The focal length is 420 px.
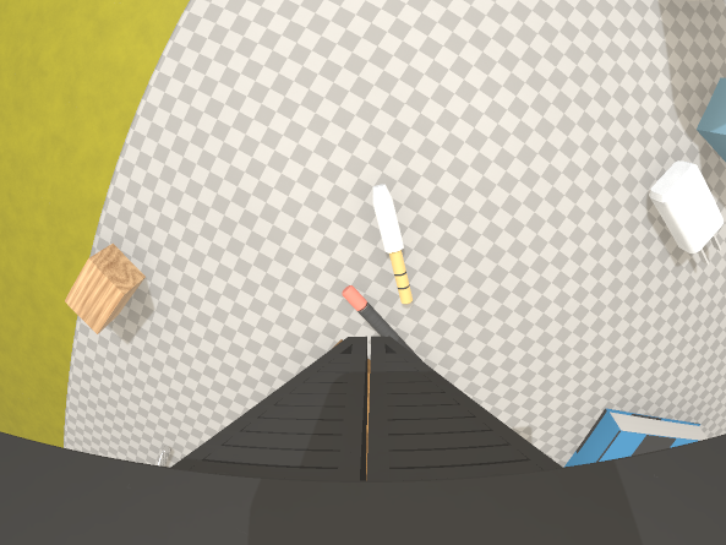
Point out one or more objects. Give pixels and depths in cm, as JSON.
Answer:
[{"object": "block", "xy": [104, 287], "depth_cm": 19.7}, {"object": "plug", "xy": [392, 238], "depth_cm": 19.9}, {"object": "bolt", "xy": [164, 456], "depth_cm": 26.7}]

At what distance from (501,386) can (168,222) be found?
21.5 cm

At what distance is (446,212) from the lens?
0.666ft

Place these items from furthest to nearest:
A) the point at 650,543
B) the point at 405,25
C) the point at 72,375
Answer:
the point at 72,375
the point at 405,25
the point at 650,543

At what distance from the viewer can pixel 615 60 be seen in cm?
16.8

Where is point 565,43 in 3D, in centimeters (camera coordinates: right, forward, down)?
(9.7, 16.8, -11.3)

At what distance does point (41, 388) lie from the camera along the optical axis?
1.26m

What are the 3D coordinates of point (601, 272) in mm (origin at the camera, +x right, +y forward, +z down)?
(135, 211, -1)

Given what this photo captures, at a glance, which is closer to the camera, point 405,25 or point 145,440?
point 405,25

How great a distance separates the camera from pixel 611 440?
0.23m

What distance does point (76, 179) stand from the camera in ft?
3.17

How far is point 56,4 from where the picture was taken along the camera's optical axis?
77.6 centimetres

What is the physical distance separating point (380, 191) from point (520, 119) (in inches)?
3.06

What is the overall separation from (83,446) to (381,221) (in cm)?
31.4

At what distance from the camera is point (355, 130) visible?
19.0 centimetres

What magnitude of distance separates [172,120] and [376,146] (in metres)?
0.10

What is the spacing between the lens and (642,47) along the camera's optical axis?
0.536 feet

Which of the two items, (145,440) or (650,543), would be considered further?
(145,440)
